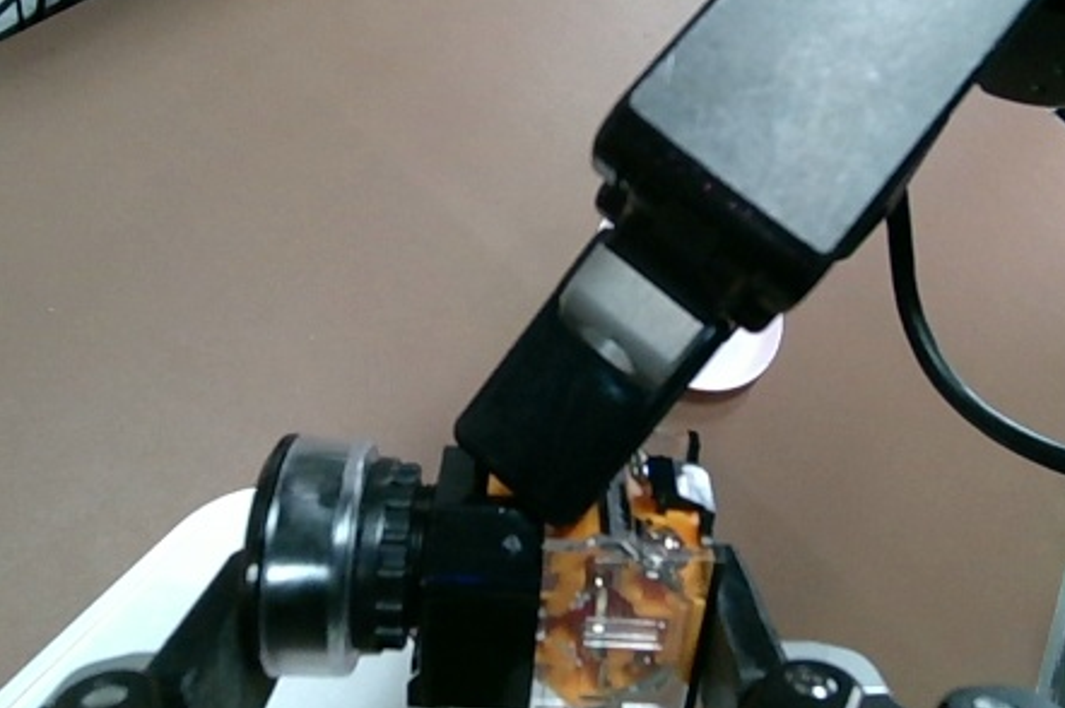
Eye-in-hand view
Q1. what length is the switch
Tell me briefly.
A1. 0.029 m.

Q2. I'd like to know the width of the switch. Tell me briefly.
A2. The switch: about 0.016 m.

